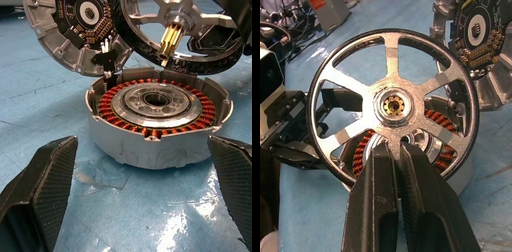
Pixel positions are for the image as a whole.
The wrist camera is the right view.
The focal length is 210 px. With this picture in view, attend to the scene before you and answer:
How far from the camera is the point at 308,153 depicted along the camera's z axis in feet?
0.589

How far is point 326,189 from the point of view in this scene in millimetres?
191

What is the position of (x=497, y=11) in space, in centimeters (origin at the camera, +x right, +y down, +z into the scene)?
(5.3, -5.4, 10.1)

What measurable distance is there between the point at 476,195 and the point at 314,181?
0.147 metres

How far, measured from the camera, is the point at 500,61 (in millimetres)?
98

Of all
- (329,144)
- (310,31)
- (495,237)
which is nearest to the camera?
(329,144)

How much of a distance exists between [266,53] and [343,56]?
118 millimetres

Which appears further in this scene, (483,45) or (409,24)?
(409,24)

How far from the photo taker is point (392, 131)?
0.095 m

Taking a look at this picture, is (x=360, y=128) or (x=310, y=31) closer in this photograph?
(x=360, y=128)

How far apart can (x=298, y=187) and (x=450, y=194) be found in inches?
7.25

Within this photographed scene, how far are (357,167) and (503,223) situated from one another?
0.088 meters

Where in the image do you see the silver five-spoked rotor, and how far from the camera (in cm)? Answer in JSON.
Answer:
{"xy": [393, 105], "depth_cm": 9.6}

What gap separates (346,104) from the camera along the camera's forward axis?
22.3cm

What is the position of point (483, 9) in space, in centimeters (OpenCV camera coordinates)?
(5.0, -6.0, 10.9)

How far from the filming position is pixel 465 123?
0.360 feet

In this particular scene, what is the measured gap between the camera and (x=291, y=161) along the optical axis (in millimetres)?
182

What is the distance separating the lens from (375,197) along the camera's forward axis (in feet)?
0.202
